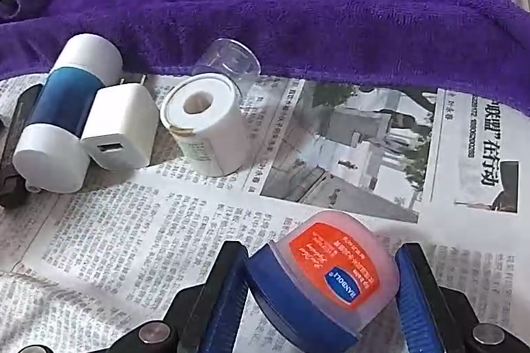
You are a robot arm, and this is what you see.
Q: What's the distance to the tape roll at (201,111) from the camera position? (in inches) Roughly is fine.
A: 6 in.
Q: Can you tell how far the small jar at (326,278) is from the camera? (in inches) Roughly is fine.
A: 4 in.
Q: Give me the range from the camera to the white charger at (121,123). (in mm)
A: 158 mm.
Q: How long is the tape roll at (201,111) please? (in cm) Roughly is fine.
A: 4 cm.
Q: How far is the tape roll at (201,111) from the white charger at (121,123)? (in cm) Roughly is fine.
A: 3 cm.
